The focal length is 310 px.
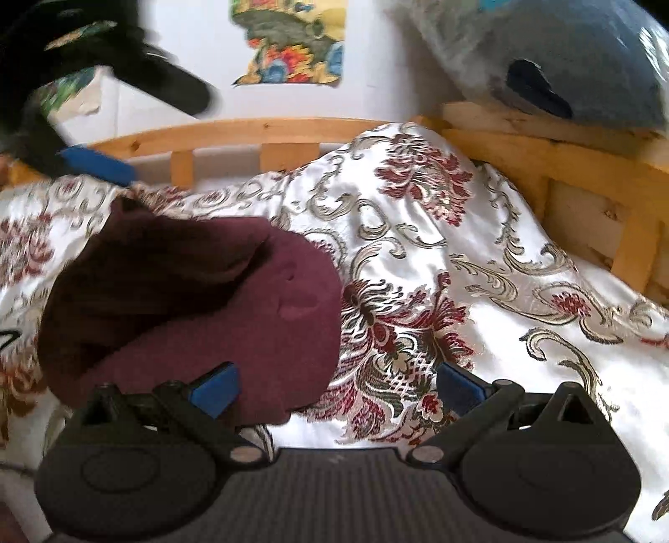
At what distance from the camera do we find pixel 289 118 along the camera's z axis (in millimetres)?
537

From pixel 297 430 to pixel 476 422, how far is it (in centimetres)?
13.2

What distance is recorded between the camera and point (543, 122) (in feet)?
1.006

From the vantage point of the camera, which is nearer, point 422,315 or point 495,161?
point 422,315

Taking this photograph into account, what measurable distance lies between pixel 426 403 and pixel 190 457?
0.165 metres

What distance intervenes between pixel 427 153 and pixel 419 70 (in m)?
0.356

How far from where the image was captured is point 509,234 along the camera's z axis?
1.109ft

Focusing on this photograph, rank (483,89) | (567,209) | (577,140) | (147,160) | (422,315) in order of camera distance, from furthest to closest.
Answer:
(147,160)
(483,89)
(567,209)
(577,140)
(422,315)

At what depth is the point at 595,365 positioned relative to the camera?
0.127 metres

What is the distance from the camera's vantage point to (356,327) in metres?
0.265

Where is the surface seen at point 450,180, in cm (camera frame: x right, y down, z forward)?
(16.3, -16.0, 41.1)

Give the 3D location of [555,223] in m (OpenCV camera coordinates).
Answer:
(0.295, -0.091, 0.339)

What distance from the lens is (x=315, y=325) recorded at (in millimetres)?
232

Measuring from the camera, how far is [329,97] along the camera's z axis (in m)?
0.588

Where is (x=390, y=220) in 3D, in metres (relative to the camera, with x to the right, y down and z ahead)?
(0.063, -0.084, 0.363)

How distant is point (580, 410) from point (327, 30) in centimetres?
75.9

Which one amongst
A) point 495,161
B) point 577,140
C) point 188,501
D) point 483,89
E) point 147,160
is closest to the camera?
point 188,501

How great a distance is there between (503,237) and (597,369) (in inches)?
9.96

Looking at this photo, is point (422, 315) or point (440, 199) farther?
point (440, 199)

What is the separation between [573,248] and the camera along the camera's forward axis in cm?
31.2

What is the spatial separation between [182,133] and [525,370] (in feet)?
2.148

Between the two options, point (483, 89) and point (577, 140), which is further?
point (483, 89)

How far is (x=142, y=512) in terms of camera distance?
32 millimetres
